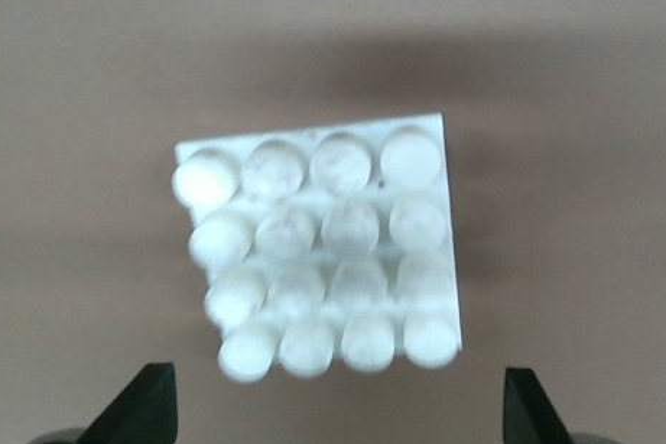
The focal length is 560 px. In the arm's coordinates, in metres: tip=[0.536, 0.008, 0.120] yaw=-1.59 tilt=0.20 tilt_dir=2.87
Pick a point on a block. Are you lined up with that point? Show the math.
Block: at (322, 246)
Spot straight below the gripper: (368, 232)
Error right in the image ~ -0.024 m
Error up in the image ~ -0.010 m
Image right, in the arm's axes = (cos(yaw), sin(yaw)) = (cos(-1.59), sin(-1.59)) = (-0.019, -1.000)
Image up, in the arm's axes = (-sin(yaw), cos(yaw)) = (1.000, -0.019)
Move = error right * image right + error up * image up = -0.024 * (-0.019, -1.000) + (-0.010) * (1.000, -0.019) = (-0.010, 0.024) m
Target = tip + move = (0.536, 0.008) + (-0.010, 0.024) = (0.526, 0.032) m
Length of the move = sqrt((-0.010)**2 + 0.024**2) = 0.026 m
Lined up (within 0.02 m)? 0.026 >= 0.02, so no
